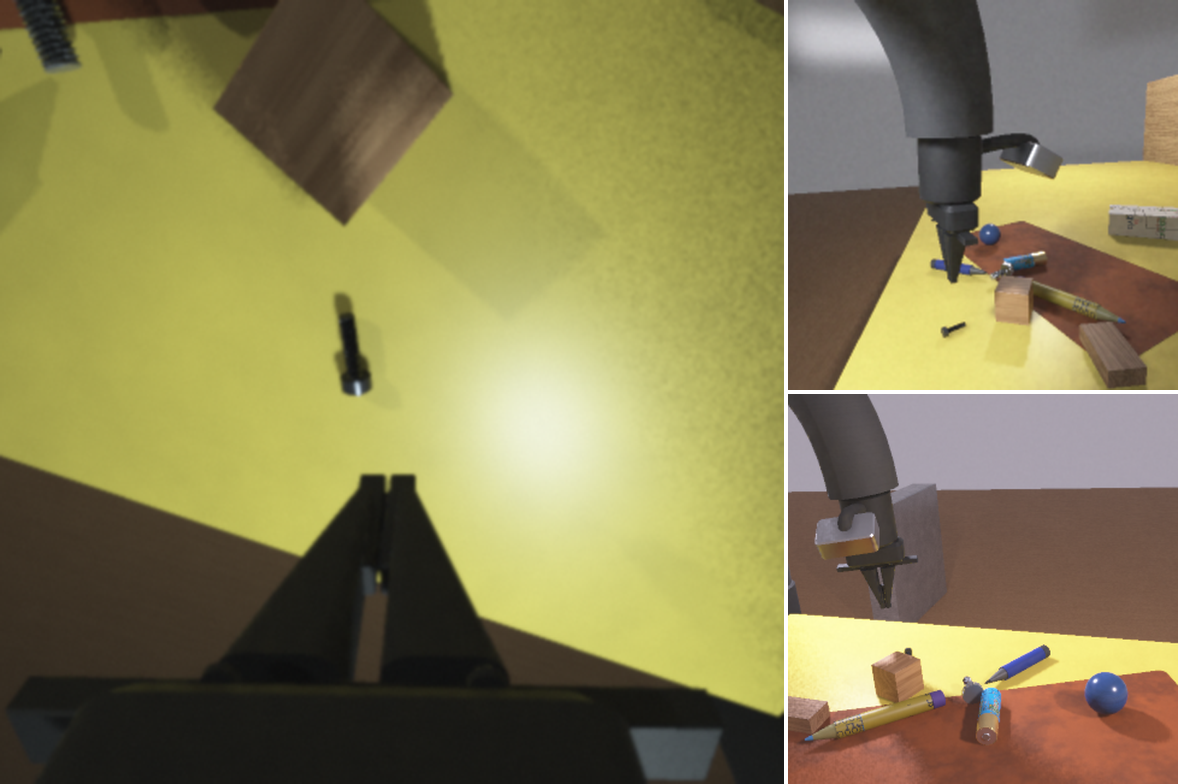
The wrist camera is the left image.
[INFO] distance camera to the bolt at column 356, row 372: 0.190 metres
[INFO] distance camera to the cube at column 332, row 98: 0.123 metres
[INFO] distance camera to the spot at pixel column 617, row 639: 0.252 metres
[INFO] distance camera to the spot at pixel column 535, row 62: 0.149 metres
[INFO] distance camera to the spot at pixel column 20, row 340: 0.206 metres
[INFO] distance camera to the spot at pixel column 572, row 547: 0.229 metres
